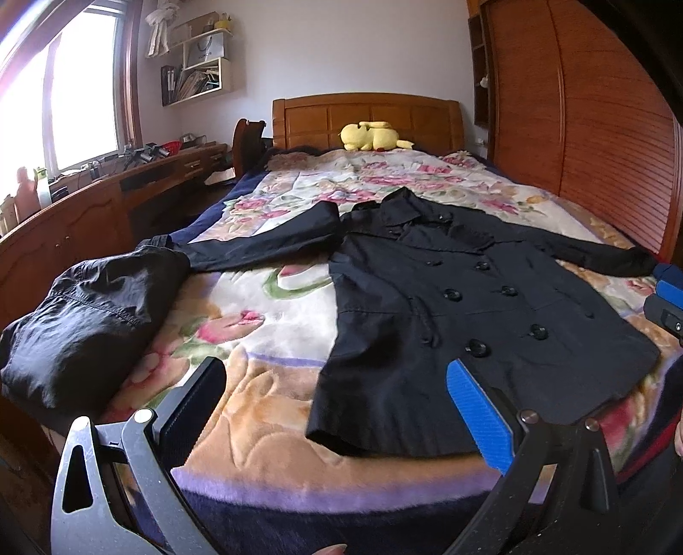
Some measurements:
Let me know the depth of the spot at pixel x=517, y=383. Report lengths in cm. 19.9 cm.
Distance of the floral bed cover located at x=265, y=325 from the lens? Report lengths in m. Looks like 0.323 m.
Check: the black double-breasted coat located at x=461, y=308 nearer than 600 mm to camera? yes
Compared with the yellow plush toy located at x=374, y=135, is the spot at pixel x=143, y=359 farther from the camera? no
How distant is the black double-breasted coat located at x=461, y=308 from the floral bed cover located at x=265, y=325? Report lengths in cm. Best guess: 25.2 cm.
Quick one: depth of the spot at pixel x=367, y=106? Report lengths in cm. Roughly 161.7 cm.
